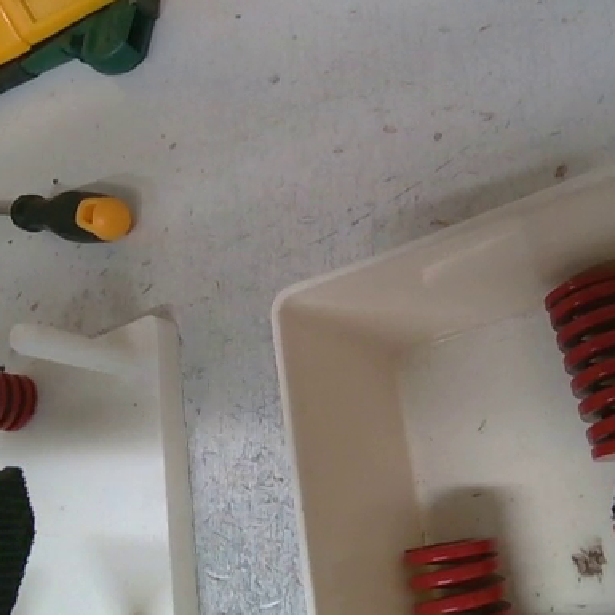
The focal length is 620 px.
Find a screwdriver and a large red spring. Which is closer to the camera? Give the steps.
Screwdriver: at (77, 216), depth ≈ 32.4 cm
Large red spring: at (464, 609), depth ≈ 17.5 cm
Depths: 17.5 < 32.4
Closer: large red spring
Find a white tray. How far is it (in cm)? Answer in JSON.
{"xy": [435, 425], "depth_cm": 22.2}
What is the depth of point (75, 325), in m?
0.342
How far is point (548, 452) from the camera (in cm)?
19.9
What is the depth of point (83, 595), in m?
0.264
